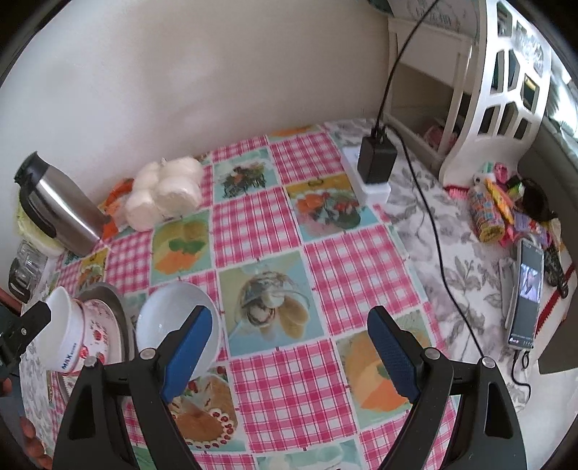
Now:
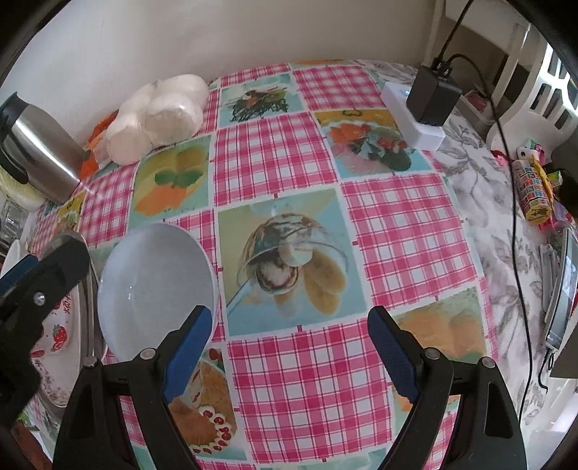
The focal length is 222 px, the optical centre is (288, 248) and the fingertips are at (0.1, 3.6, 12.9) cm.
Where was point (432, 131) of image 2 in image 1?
[378, 189]
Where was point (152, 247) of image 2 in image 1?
[174, 299]
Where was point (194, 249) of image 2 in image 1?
[204, 299]
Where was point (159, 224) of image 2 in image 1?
[177, 282]
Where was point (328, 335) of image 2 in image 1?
[297, 352]
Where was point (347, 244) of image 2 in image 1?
[308, 290]
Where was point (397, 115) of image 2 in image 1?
[351, 178]
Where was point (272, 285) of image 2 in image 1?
[258, 321]
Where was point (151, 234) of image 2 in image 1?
[173, 290]
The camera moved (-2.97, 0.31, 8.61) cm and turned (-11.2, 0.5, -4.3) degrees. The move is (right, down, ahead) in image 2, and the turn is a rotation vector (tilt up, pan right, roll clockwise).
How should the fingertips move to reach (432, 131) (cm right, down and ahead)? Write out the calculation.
Same point in image 1: (378, 189)
Lens distortion: too large to triangulate
Depth ≈ 18.9 cm
Right of the camera ≈ 16.6 cm
Down from the camera ≈ -13.4 cm
Offset = (right, down, depth) - fingertips = (16.6, -13.4, 18.9) - (0.1, 3.6, 12.9) = (16.5, -17.0, 6.0) cm
Between the fingers? no
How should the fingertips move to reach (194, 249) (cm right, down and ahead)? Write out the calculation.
Same point in image 1: (204, 299)
Lens distortion: small
Corrected for the turn = (204, 299) rotated by (11.2, -0.5, 4.3) degrees = (202, 249)
Disparity in x = 202 - 194 = 8 px, too small to triangulate
Depth ≈ 13.8 cm
Right of the camera ≈ -6.2 cm
Down from the camera ≈ 0.1 cm
Offset = (right, down, depth) - fingertips = (-6.2, 0.1, 13.8) - (0.1, 3.6, 12.9) = (-6.3, -3.5, 0.9) cm
Between the fingers? no
